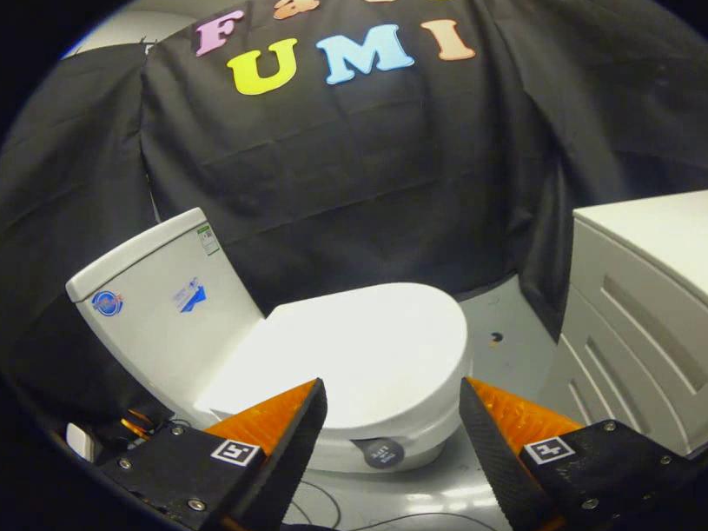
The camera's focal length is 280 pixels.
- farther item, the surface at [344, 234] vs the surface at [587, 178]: the surface at [344, 234]
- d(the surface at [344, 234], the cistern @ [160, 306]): 79.3 centimeters
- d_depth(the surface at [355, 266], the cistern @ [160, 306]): 76.0 centimeters
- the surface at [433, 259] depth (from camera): 109.5 centimeters
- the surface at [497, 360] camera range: 65.4 centimeters
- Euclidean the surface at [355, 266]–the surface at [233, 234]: 54.7 centimeters
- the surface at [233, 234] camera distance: 113.4 centimeters
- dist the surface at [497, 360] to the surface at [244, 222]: 108.1 centimeters
